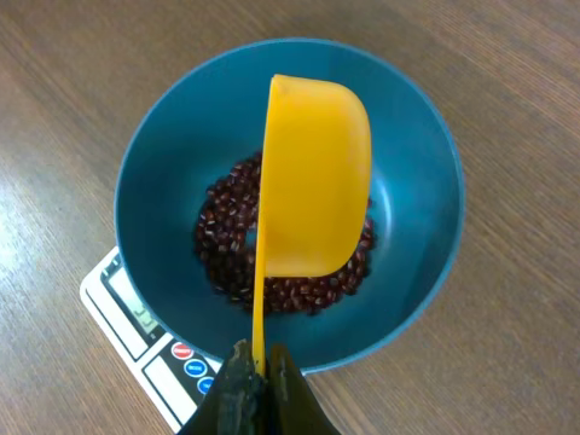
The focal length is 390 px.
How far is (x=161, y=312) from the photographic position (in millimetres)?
182

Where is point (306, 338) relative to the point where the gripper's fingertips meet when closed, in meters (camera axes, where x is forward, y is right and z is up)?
(0.119, 0.015, -0.031)

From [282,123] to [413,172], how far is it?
0.130 m

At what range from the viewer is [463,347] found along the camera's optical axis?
259 mm

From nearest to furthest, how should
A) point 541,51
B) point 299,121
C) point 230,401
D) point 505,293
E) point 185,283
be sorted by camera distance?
1. point 230,401
2. point 299,121
3. point 185,283
4. point 505,293
5. point 541,51

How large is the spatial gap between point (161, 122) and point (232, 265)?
9.3cm

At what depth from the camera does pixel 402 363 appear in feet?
0.851

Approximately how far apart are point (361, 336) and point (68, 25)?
390 mm

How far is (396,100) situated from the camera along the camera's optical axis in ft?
0.677

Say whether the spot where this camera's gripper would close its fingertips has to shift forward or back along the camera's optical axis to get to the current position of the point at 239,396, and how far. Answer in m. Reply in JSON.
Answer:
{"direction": "back", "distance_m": 0.029}

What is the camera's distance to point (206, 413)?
60mm

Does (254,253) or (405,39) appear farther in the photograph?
(405,39)

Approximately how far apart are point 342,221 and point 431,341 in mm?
187

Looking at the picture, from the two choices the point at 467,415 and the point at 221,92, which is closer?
the point at 221,92

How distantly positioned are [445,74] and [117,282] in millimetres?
293

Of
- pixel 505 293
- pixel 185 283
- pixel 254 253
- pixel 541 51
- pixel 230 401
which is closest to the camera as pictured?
pixel 230 401

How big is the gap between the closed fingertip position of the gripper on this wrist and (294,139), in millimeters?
57

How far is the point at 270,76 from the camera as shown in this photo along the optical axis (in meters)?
0.226

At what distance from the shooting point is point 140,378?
0.843ft

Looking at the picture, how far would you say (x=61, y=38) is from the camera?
1.184 ft

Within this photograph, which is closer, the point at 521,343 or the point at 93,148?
the point at 521,343

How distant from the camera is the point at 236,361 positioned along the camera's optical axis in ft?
0.259

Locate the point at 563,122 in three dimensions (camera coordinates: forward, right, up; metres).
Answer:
(0.293, 0.196, 0.068)

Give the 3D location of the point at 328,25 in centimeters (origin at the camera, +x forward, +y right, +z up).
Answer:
(33.4, 3.2, 16.3)

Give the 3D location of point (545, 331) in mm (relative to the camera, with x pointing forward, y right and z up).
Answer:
(257, 161, -72)

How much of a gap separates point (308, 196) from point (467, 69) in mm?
266

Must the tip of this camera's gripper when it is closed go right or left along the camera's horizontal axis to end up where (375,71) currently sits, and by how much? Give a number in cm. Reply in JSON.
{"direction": "right", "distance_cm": 5.0}
